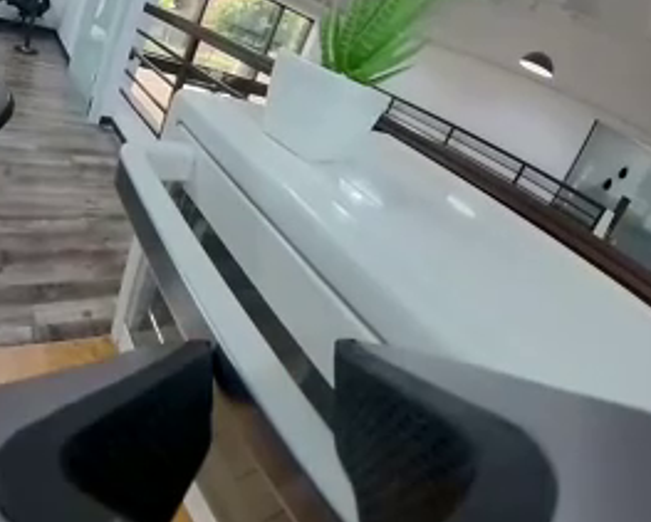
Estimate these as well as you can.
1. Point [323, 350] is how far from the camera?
Around 0.15 metres.
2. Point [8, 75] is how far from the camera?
Around 2.29 metres.
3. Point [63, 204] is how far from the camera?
Around 1.59 metres.
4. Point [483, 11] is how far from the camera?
Around 4.93 metres.
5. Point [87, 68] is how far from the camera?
Around 2.53 metres.
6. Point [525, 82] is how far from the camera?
Around 5.43 metres.
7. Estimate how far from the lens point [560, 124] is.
It's roughly 5.35 metres from the lens.
